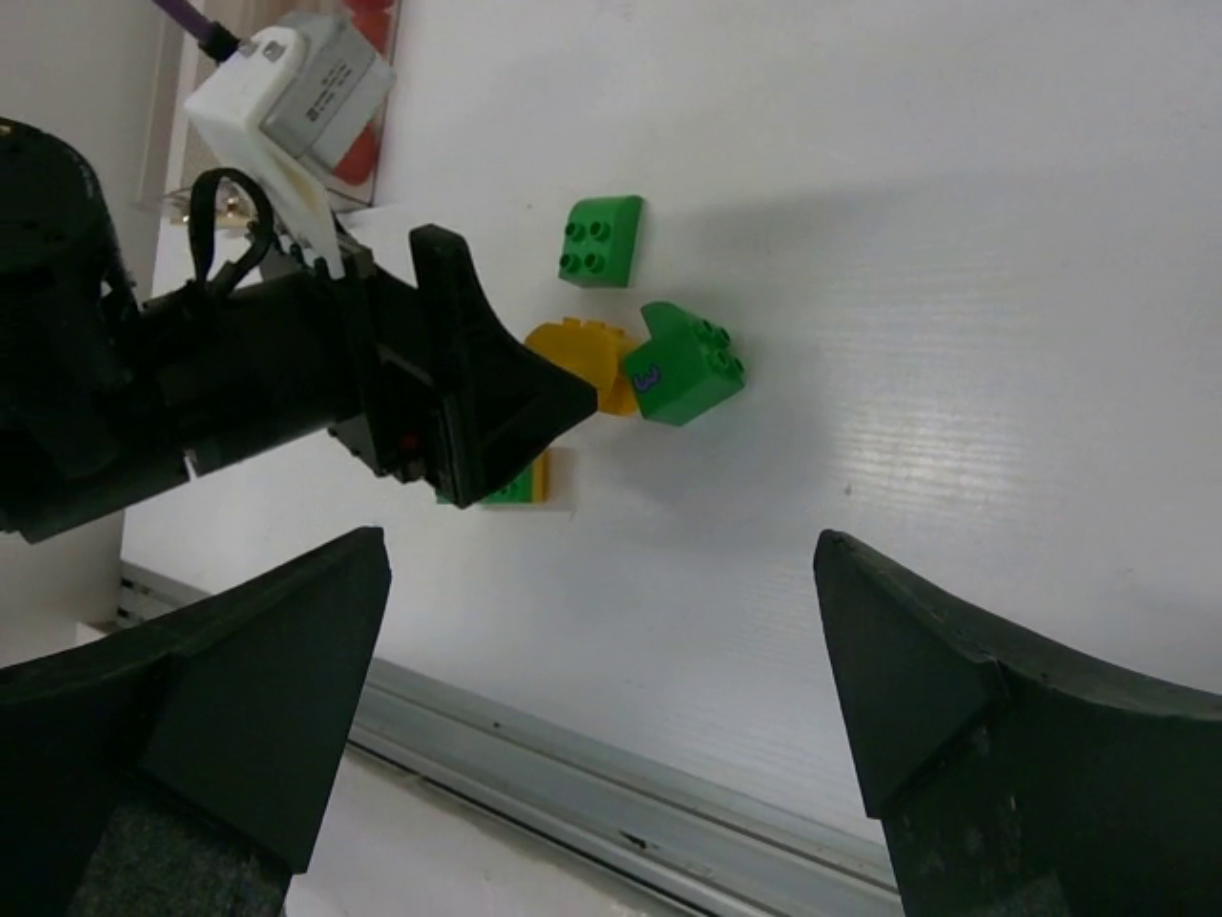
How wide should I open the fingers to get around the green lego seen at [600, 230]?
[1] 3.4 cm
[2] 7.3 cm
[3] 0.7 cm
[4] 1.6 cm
1

